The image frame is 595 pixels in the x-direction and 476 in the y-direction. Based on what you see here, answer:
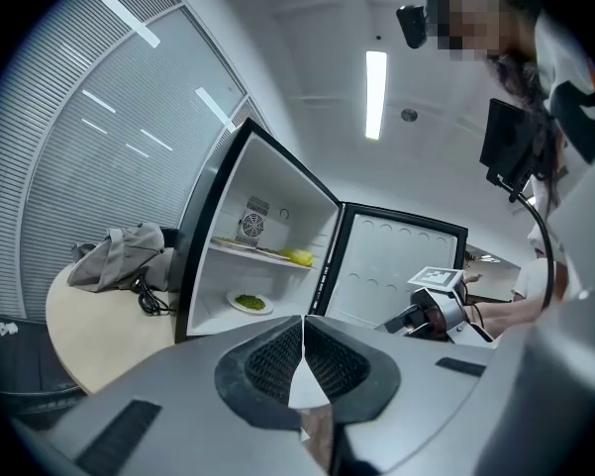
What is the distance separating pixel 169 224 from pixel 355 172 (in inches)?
124.51

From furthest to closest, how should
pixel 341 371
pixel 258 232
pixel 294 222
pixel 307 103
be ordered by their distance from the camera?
pixel 307 103, pixel 294 222, pixel 258 232, pixel 341 371

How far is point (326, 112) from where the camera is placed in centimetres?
228.0

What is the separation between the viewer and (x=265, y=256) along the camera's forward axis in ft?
1.347

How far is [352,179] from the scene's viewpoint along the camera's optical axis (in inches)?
112.27

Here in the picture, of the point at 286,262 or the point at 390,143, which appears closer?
the point at 286,262

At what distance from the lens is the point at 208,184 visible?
25.3 cm

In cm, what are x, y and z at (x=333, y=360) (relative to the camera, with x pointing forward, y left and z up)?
(7.0, -2.0, -7.1)

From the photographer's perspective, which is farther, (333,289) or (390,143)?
(390,143)

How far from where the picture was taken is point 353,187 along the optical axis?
2.812 meters

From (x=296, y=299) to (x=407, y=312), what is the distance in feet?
1.406

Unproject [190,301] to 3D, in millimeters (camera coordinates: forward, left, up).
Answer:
(223, 191, -112)

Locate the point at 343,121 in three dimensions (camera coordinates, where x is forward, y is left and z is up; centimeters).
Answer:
(237.1, -85.6, 223.7)

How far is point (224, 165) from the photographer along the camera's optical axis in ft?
0.772

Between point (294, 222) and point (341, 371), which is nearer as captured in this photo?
point (341, 371)

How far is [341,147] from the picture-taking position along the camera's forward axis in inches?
122.82

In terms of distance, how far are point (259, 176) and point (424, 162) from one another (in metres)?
3.510

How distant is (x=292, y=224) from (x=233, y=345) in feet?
1.905

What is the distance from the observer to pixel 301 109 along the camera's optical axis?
86.87 inches

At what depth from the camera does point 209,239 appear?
0.241 meters

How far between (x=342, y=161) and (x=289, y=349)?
3.570 m

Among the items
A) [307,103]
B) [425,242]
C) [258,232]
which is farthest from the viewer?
[307,103]

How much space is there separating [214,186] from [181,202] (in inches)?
44.90
